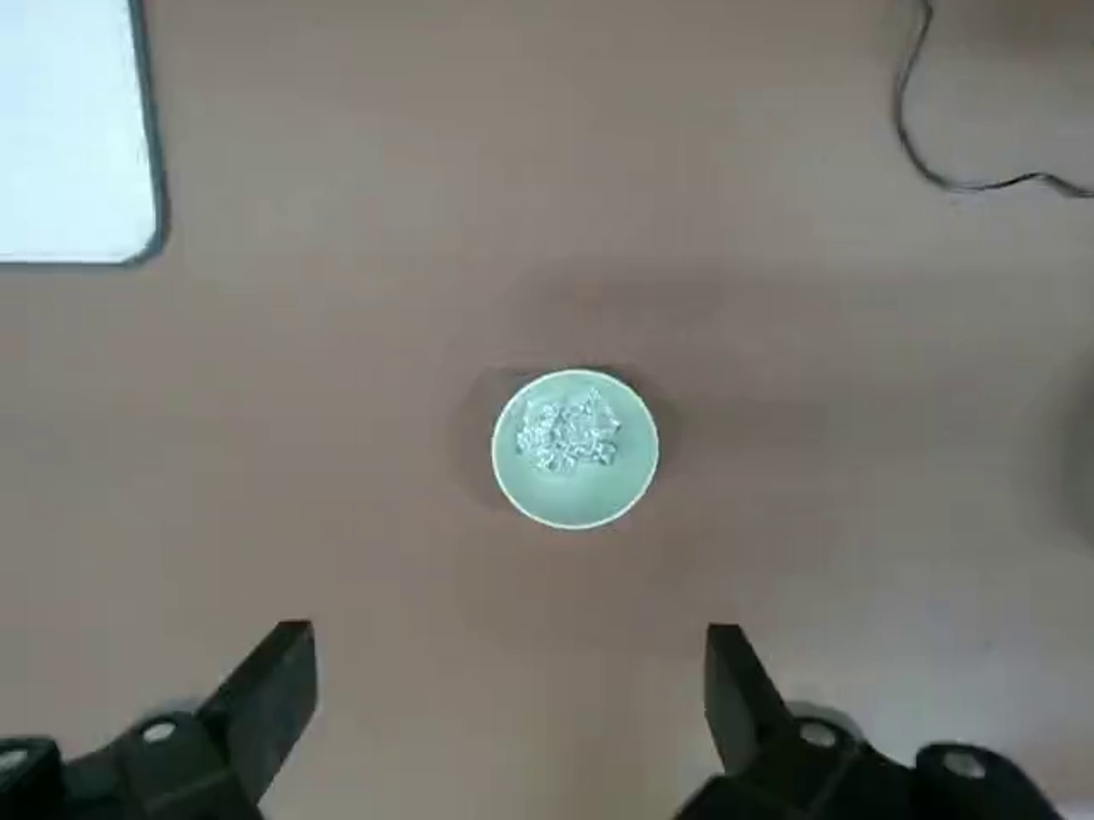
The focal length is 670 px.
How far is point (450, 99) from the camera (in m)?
0.465
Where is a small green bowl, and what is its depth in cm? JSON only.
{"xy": [587, 499], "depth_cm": 50.7}
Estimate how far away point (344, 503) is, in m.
0.538
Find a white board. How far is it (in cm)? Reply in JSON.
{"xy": [77, 161], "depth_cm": 46.1}
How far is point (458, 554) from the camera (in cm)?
55.4
